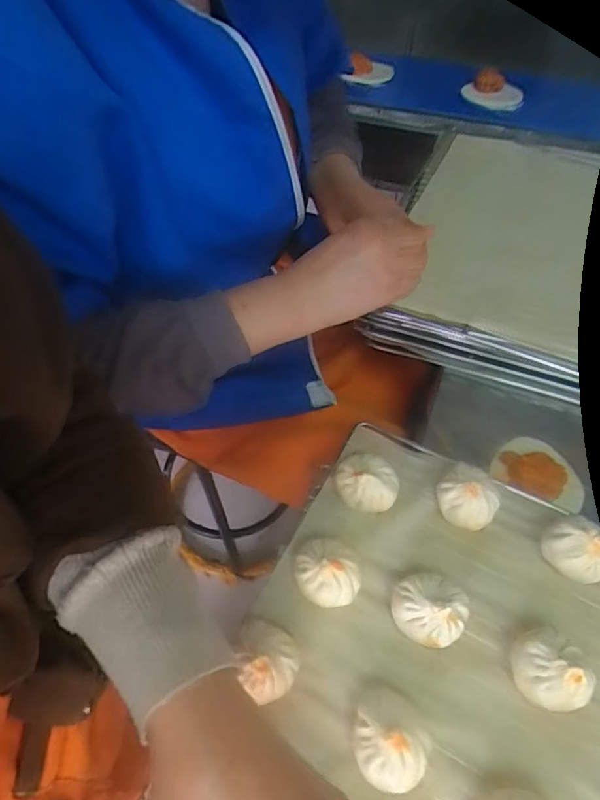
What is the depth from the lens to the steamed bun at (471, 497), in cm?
45.1
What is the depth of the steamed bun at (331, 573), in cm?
42.2
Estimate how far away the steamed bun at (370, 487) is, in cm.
46.3
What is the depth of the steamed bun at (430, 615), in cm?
40.2
